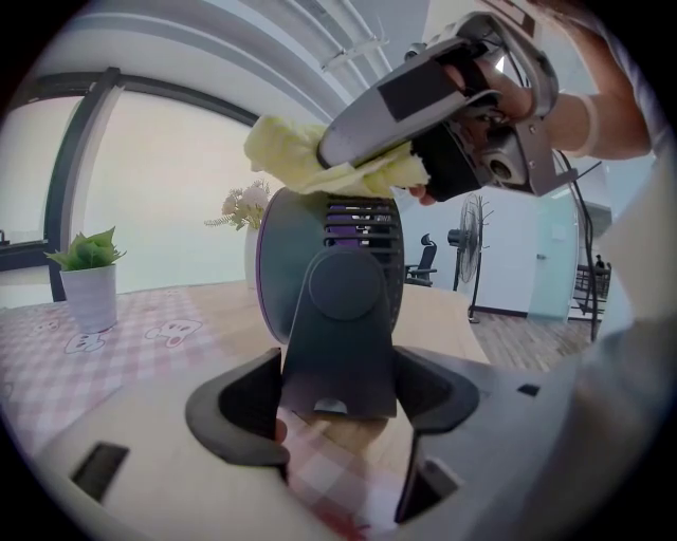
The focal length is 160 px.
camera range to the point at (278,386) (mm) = 92
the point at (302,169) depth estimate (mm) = 76
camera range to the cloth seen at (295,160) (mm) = 73
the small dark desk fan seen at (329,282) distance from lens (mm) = 84
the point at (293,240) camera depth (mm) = 99
